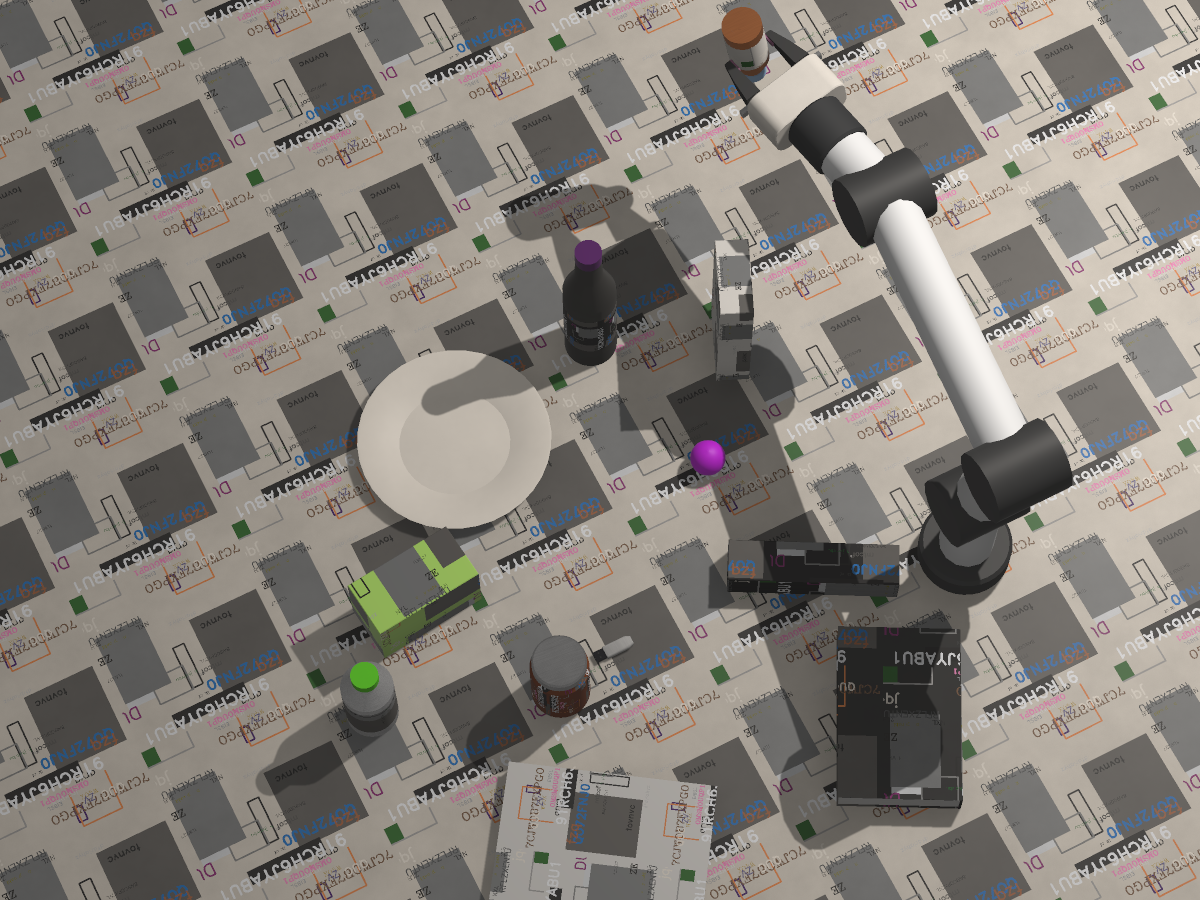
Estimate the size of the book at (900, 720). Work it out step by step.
True size ≈ 19.8 cm
Opposite edges: (900, 628), (900, 806)
Size in pixels = 806 − 628 = 178 px
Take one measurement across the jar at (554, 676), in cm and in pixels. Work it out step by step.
True size ≈ 6.3 cm
Opposite edges: (530, 676), (589, 676)
Size in pixels = 589 − 530 = 59 px
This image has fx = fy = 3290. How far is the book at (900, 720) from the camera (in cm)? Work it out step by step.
Depth = focal length × true size / size in pixels = 3290 × 19.8 / 178 = 366.0 cm
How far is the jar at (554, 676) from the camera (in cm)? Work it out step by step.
Depth = focal length × true size / size in pixels = 3290 × 6.3 / 59 = 351.3 cm
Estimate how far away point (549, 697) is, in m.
3.53
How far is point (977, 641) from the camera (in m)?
3.63
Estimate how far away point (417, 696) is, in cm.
360.9
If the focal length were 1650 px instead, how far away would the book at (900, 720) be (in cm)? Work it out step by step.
Depth = focal length × true size / size in pixels = 1650 × 19.8 / 178 = 183.5 cm
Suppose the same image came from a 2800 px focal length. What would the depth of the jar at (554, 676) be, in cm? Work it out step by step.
Depth = focal length × true size / size in pixels = 2800 × 6.3 / 59 = 299.0 cm
